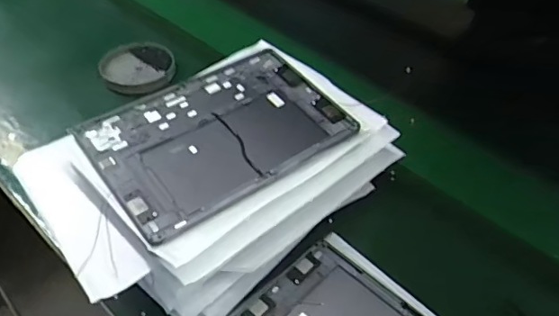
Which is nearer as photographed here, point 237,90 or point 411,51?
point 237,90

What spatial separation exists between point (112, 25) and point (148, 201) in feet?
1.773

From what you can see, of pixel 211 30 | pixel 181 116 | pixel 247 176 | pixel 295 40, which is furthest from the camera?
pixel 295 40

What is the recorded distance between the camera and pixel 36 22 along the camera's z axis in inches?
36.41

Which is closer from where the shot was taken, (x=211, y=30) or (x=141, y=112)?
(x=141, y=112)

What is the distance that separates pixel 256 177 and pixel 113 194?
0.133m

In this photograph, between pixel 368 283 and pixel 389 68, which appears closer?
pixel 368 283

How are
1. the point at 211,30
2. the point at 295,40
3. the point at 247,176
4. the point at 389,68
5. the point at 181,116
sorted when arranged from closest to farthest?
the point at 247,176
the point at 181,116
the point at 211,30
the point at 389,68
the point at 295,40

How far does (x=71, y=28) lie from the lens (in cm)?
90.6

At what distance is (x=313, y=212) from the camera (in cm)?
53.5

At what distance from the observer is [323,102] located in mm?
585

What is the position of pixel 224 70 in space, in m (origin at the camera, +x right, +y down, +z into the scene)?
(-0.065, -0.104, 0.607)

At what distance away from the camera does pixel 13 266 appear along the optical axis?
1.246 m

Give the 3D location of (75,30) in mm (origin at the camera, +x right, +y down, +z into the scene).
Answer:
(-361, -226, 905)

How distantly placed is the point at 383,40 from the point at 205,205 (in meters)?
0.850

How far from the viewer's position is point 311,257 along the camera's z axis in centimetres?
58.3

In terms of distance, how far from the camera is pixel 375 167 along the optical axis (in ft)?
1.859

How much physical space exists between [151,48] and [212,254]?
1.629ft

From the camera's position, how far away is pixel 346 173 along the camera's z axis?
0.533 meters

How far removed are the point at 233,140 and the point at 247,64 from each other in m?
0.127

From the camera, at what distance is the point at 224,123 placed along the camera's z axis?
55.2 centimetres

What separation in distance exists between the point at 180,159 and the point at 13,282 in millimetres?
955

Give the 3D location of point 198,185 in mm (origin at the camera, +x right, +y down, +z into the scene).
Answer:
(-78, 27, 491)
